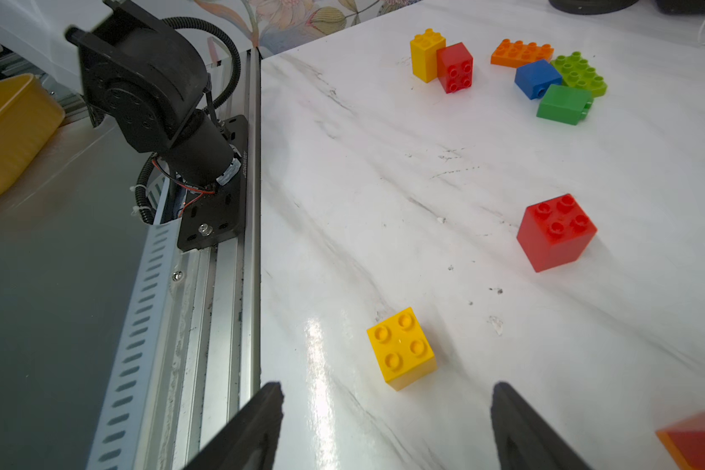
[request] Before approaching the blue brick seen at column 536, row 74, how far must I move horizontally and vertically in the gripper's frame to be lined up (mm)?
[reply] 159 millimeters right and 103 millimeters up
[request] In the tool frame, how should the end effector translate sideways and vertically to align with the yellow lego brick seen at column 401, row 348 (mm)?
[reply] 9 millimeters right and 40 millimeters down
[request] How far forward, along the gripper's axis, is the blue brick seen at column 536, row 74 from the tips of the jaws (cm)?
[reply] approx. 28 centimeters
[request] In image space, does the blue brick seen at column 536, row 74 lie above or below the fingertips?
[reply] above
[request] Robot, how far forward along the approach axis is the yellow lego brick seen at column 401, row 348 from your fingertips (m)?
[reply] approx. 0.06 meters
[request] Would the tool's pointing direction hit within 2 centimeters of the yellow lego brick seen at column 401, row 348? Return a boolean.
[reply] false
